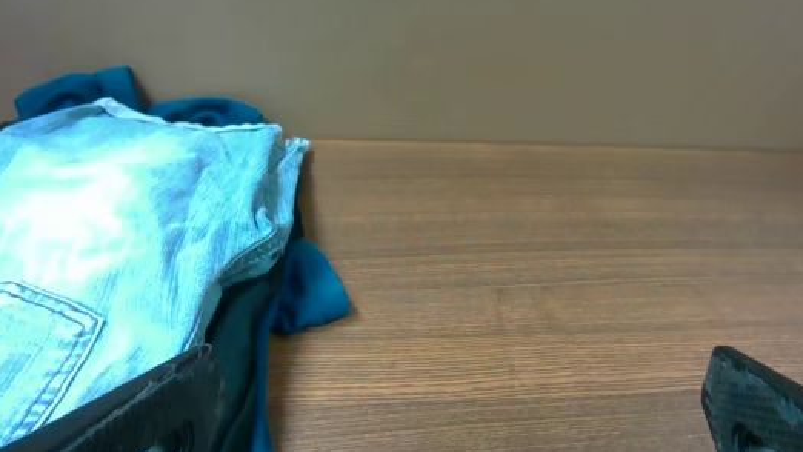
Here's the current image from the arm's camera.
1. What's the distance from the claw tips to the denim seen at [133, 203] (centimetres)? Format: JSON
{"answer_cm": 32.2}
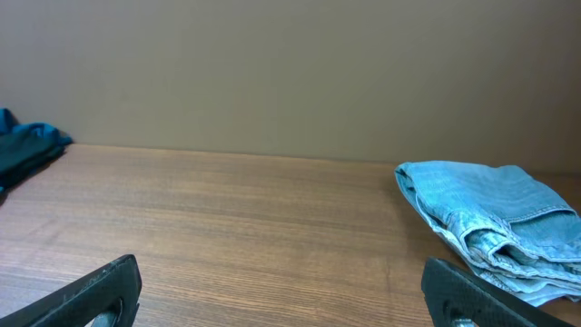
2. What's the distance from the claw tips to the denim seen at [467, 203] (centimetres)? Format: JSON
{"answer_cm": 35.6}
